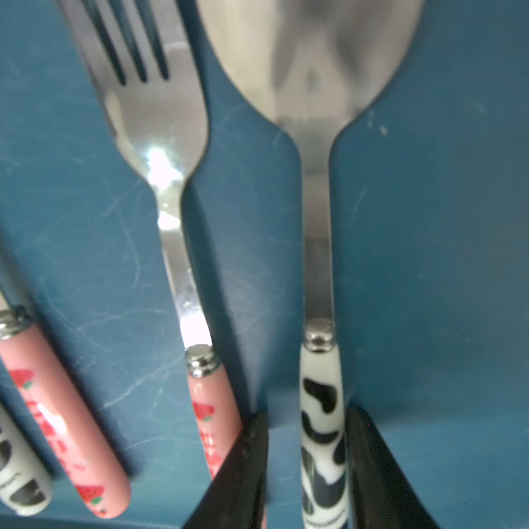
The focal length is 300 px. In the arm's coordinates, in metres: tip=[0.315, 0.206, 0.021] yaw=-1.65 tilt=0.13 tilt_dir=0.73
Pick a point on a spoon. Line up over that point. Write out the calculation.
Spoon: at (309, 57)
Spot straight below the gripper: (305, 429)
Gap right in the image ≈ -0.001 m
Gap up in the image ≈ 0.095 m
Image right, in the arm's axes = (cos(yaw), sin(yaw)) = (cos(-1.65), sin(-1.65)) = (-0.079, -0.997)
Image up, in the arm's axes = (-sin(yaw), cos(yaw)) = (0.997, -0.079)
Move = gap right · image right + gap up · image up = -0.001 · (-0.079, -0.997) + 0.095 · (0.997, -0.079) = (0.095, -0.007) m
Goal = tip + move = (0.315, 0.206) + (0.095, -0.007) = (0.410, 0.199) m
Distance to move = √(0.095² + (-0.007)²) = 0.095 m
Already lined up (within 0.02 m)? 0.095 ≥ 0.02, so no
